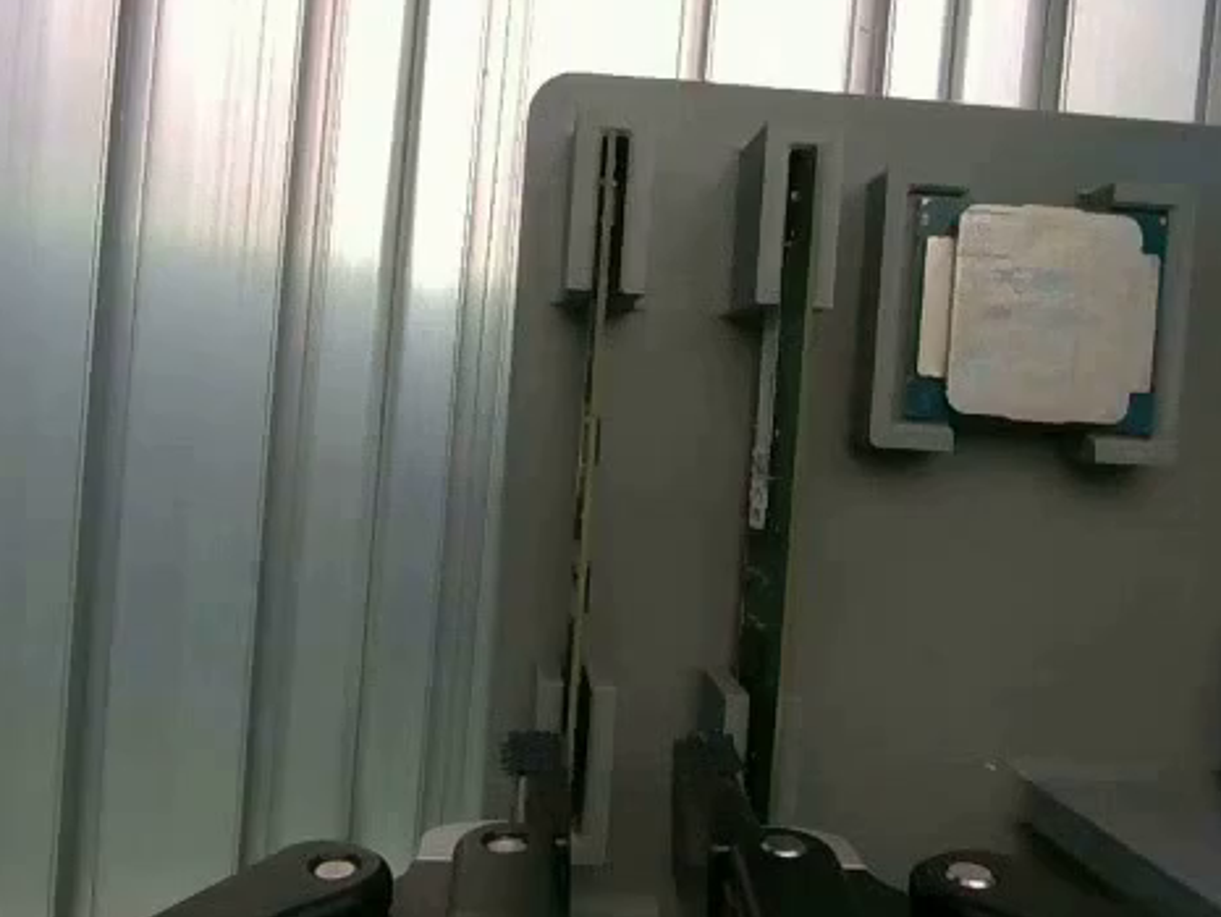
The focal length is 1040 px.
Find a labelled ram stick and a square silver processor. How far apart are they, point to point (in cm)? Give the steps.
Labelled ram stick: pixel (766, 462), depth ≈ 20.5 cm
Square silver processor: pixel (1041, 313), depth ≈ 20.6 cm
Difference in the image plane ≈ 6.3 cm
Depth difference = 20.6 - 20.5 = 0.1 cm
Distance = √(difference in the image plane² + depth difference²) = √(6.3² + 0.1²) = 6.3 cm
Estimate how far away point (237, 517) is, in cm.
22.4
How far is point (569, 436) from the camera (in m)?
0.216
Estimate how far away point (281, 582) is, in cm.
22.5
